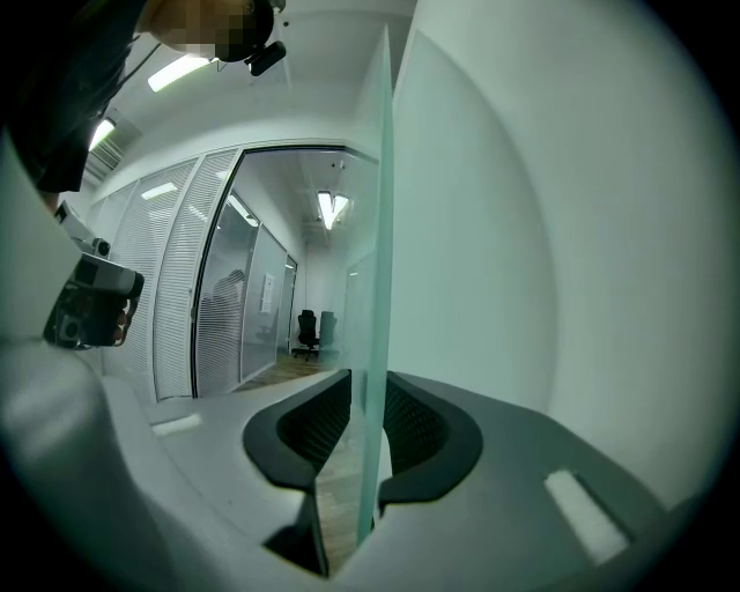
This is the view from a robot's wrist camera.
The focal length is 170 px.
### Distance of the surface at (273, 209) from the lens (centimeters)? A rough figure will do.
About 224 centimetres

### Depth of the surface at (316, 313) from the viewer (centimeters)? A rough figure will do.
About 382 centimetres

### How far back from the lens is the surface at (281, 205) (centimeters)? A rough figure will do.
About 248 centimetres

